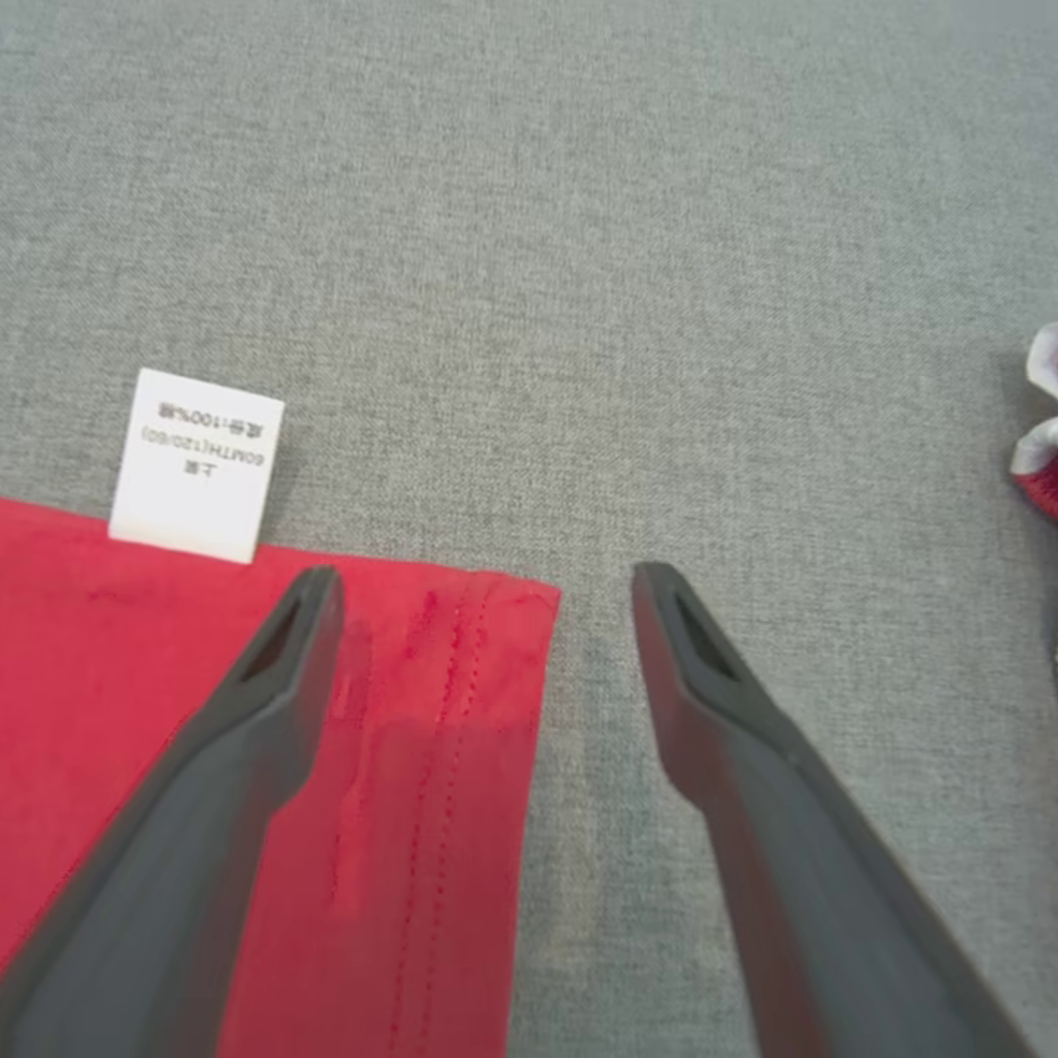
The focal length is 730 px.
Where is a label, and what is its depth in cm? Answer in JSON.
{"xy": [200, 435], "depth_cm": 13.1}
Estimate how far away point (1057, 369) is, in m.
0.169
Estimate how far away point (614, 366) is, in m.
0.168
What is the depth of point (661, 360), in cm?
17.0
